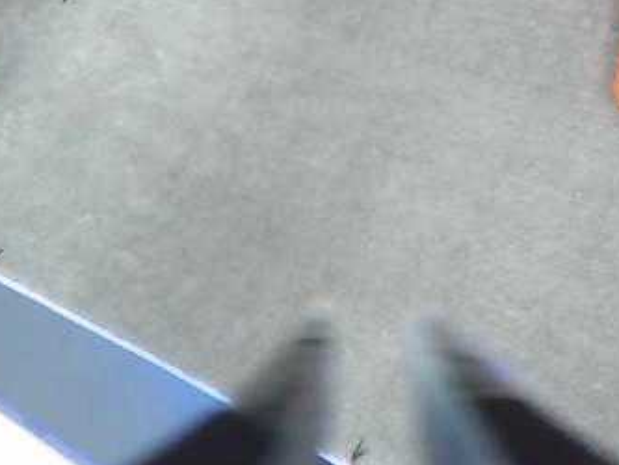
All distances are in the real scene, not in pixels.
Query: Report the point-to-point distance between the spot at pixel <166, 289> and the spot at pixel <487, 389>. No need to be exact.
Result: I'd say 31 cm.
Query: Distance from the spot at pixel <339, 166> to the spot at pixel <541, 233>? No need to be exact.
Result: Looks like 10 cm.
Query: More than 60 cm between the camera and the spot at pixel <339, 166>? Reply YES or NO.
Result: NO
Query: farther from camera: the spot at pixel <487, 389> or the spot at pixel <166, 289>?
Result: The spot at pixel <166, 289> is deeper.
